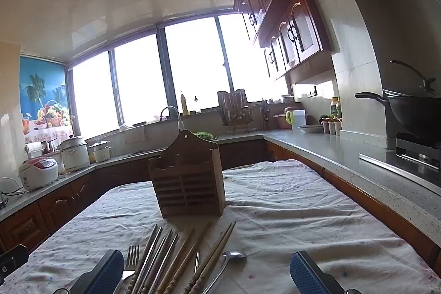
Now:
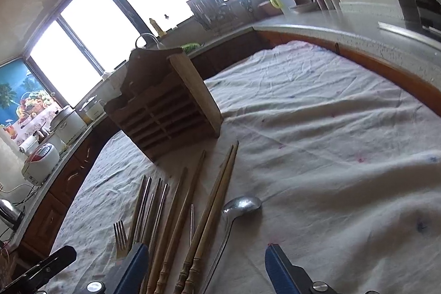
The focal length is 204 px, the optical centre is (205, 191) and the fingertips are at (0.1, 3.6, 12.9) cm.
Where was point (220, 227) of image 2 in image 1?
[218, 264]
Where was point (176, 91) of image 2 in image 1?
[207, 175]
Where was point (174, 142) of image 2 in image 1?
[187, 210]
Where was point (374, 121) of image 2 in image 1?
[328, 223]
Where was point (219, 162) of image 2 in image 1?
[220, 231]
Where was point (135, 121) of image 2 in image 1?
[166, 182]
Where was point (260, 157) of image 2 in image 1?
[249, 233]
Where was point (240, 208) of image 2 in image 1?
[233, 255]
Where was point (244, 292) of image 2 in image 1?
out of view
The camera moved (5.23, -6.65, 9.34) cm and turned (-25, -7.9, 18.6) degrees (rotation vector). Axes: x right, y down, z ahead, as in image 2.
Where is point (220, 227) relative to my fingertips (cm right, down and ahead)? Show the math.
Match in image 1: (218, 264)
Lens distortion: small
Without the rotation = (218, 264) rotated by (25, 7.9, -18.6) degrees = (253, 162)
Disparity in y = 162 − 227 = -65 px
Pixels from centre = 162 − 191 = -29 px
Depth = (focal length × move down − pixels from centre × move ahead) ÷ disparity = (204 × (-6.65) − (-29) × 9.34) ÷ (-65) = (-1356.6 − (-270.86)) ÷ (-65) = -1085.74 ÷ (-65) = 16.7 cm
Right of the camera = (x − centre x) × depth ÷ focal length = (220 − 205) × 16.7 ÷ 204 = 1.2 cm
Down from the camera = (y − centre y) × depth ÷ focal length = (227 − 191) × 16.7 ÷ 204 = 2.9 cm
From the fingertips = (right, down, depth) − fingertips = (1.2, 2.9, 16.7) − (0.1, 3.6, 12.9) = (1.1, -0.7, 3.8) cm
Would the fingertips close on that exact spot? no
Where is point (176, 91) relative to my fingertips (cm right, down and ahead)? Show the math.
Match in image 1: (207, 175)
Lens distortion: too large to triangulate
Estimated depth ≈ 23.9 cm
Right of the camera ≈ -3.7 cm
Down from the camera ≈ -12.9 cm
From the fingertips = (right, down, depth) − fingertips = (-3.7, -12.9, 23.9) − (0.1, 3.6, 12.9) = (-3.8, -16.5, 11.0) cm
Would the fingertips close on that exact spot? no
